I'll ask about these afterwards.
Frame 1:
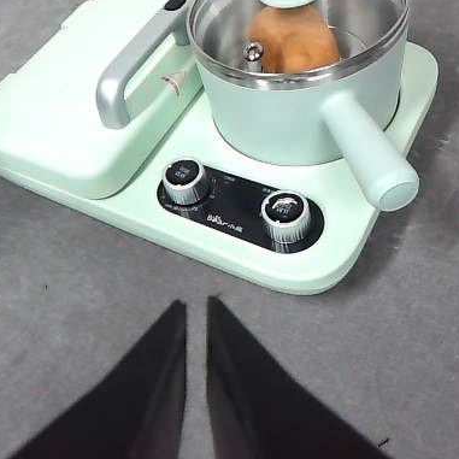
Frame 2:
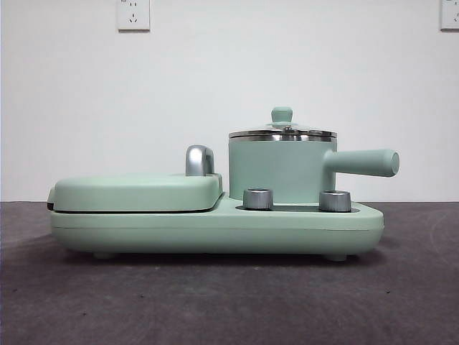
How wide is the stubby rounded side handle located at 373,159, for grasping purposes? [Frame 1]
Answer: 2.8 centimeters
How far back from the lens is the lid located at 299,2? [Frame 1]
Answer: 37.8 centimeters
